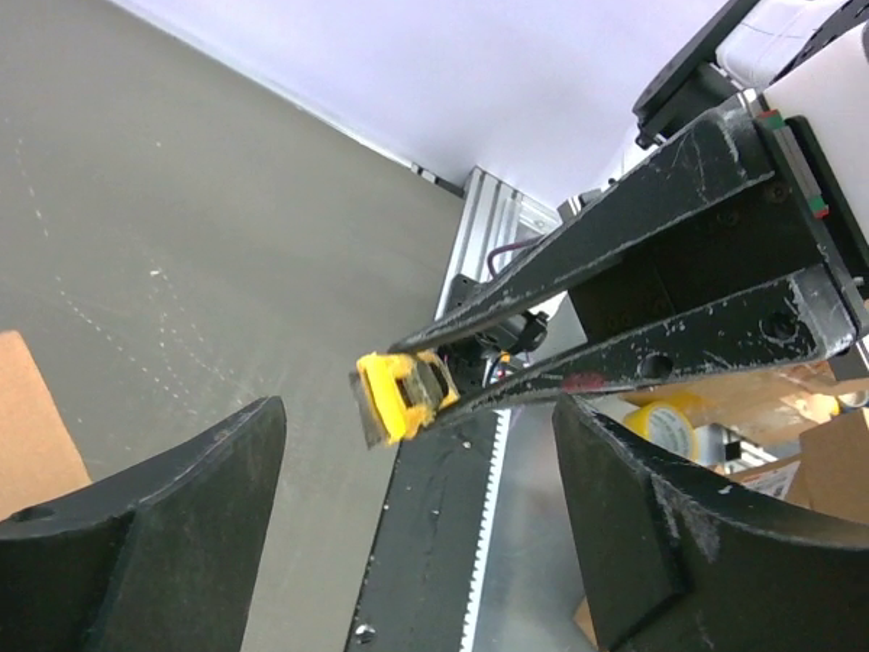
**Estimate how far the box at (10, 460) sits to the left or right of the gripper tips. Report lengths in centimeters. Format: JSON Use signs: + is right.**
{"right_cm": -18.1}

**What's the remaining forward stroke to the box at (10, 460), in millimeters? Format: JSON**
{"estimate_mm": 36}

